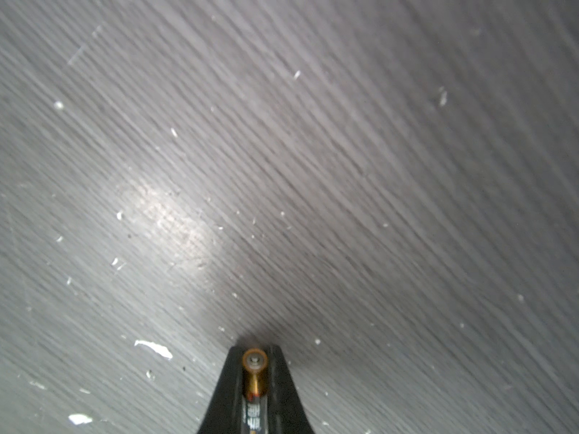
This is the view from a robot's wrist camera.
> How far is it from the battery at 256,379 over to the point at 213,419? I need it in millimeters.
16 millimeters
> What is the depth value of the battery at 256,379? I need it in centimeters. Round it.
7 centimeters
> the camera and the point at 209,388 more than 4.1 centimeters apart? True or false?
True
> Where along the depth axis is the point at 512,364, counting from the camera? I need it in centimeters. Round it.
10 centimeters
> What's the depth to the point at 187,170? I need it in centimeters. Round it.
7 centimeters
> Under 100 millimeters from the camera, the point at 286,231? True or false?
True
